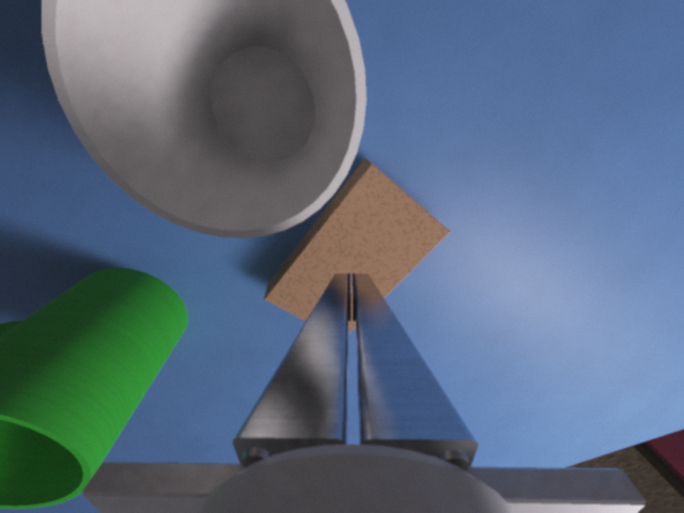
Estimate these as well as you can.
Q1. How much distance lies between point (x=307, y=100) and the cup at (x=213, y=104), point to point? Measure in cm. Round it. Leave out the unit.
A1. 5

Q2. How far is the box at (x=357, y=243) from where the picture was taken? Measure in cm. Round it. Leave out the unit.
A2. 17

Q3. depth of point (x=248, y=92)
Measure in cm. Round it. Leave out the unit.
A3. 14

Q4. camera to the mug at (x=79, y=381) distance pls
Measure in cm. Round it. Leave out the unit.
A4. 12

Q5. In terms of distance to the camera, which is greater: point (x=608, y=442) or the cup at (x=213, y=104)?
A5. point (x=608, y=442)

Q6. How far is point (x=635, y=53) from where the picture was taken? Measure in cm. Round it. Leave out the unit.
A6. 15

Q7. the depth at point (x=267, y=45)? Measure in cm. Round it. Leave out the unit.
A7. 13

